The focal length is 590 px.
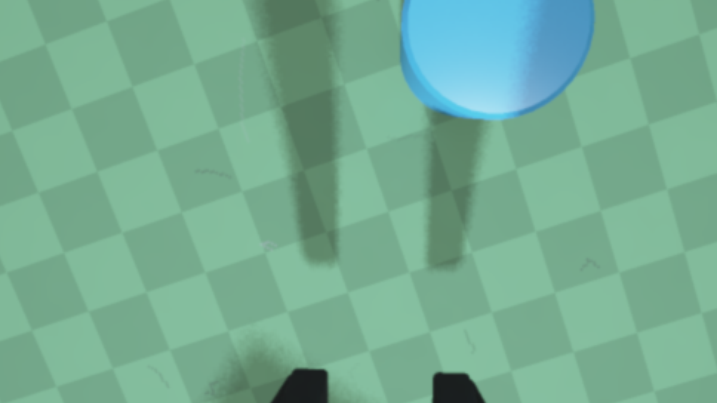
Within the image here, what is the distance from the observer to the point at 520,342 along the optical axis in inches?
5.77

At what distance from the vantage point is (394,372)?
0.491ft

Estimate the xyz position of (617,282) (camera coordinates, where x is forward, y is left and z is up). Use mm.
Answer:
(143, -63, -20)

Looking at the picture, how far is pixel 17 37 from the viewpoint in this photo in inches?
5.63

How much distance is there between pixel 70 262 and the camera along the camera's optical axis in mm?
151

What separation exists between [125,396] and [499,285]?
0.101 m

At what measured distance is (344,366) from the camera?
15.0 centimetres

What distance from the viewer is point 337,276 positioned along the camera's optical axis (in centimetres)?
14.7

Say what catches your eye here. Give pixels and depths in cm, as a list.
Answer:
- cylinder (495, 24): 9.0 cm

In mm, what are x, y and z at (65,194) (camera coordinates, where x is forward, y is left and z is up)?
(148, 73, 2)

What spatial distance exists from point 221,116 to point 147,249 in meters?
0.039

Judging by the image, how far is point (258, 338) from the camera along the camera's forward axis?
0.151m

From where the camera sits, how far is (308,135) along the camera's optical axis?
0.142 metres

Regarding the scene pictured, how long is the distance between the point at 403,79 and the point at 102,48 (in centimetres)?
7.2

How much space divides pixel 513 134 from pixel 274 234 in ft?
0.207
